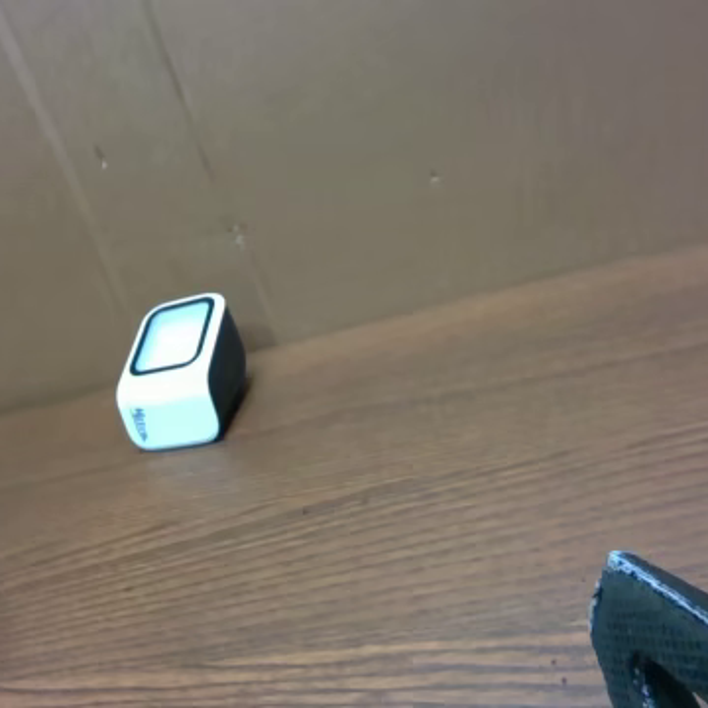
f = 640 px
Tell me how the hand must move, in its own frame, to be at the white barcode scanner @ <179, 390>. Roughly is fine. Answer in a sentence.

Measured from the fingertips in the gripper's own frame, the white barcode scanner @ <179, 390> lies 8 cm to the left, 17 cm down and 38 cm forward.

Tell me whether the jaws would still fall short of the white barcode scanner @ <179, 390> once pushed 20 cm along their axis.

yes

